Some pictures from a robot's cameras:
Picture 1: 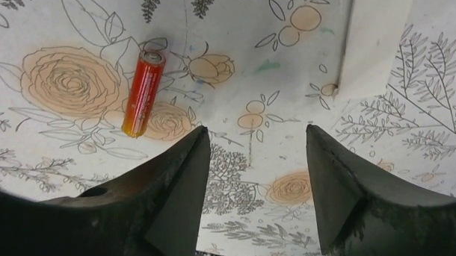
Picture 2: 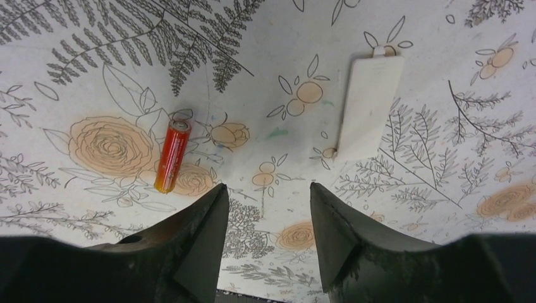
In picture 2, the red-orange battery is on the left.
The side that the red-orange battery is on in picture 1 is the left.
